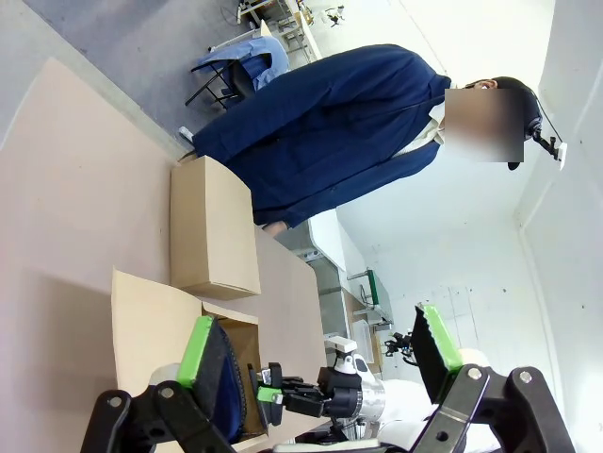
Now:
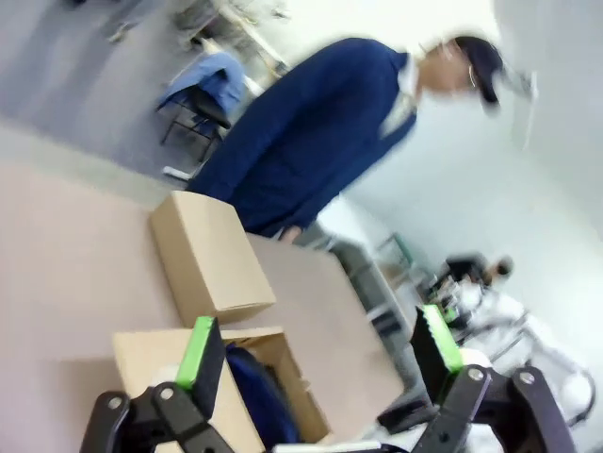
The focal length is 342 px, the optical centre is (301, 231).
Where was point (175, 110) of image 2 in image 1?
[210, 77]
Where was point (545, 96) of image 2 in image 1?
[555, 191]
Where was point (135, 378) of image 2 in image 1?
[126, 322]
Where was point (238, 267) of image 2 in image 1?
[239, 249]
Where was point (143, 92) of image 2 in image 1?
[186, 49]
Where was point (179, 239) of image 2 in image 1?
[195, 202]
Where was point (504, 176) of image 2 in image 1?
[489, 251]
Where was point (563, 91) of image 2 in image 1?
[574, 192]
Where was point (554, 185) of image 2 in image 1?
[533, 275]
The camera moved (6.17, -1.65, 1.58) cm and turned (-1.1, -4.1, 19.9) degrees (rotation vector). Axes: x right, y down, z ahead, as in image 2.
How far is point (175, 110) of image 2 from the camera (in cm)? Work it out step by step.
Same point in image 1: (210, 77)
Lens distortion: too large to triangulate
Estimated depth ≈ 252.8 cm
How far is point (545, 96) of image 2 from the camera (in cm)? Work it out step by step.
Same point in image 1: (555, 191)
Lens distortion: too large to triangulate
Estimated depth ≈ 249.7 cm
